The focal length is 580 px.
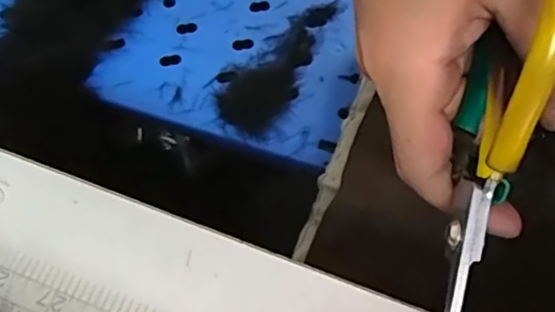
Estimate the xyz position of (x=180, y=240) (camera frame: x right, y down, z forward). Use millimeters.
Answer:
(-39, 33, 231)

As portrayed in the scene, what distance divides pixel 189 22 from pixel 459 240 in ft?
1.607

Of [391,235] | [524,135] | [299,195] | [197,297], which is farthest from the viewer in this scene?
[299,195]

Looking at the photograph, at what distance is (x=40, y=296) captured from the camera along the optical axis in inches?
8.75

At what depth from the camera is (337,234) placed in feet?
1.251

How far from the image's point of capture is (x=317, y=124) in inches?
22.89

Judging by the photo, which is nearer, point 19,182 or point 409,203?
point 19,182

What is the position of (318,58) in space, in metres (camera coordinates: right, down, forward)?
(0.044, -0.104, 0.618)

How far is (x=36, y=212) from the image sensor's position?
0.236 metres

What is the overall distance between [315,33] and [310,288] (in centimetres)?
44.3

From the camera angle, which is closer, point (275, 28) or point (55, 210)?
point (55, 210)

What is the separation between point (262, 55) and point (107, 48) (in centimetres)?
16.9

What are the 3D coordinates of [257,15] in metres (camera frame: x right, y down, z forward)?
(-0.022, -0.155, 0.638)

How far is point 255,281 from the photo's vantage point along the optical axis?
0.225 m

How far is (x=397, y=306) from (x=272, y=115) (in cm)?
38.2

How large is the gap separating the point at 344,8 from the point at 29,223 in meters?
0.477

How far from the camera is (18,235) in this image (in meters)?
0.233

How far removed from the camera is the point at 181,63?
0.613 m

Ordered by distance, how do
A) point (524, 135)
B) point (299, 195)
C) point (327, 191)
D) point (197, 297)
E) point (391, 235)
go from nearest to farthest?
point (524, 135) → point (197, 297) → point (391, 235) → point (327, 191) → point (299, 195)

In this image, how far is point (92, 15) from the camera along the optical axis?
63.1 centimetres

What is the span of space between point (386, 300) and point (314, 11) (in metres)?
0.467

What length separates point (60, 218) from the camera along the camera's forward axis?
23.5cm

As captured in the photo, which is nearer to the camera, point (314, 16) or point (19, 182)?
point (19, 182)
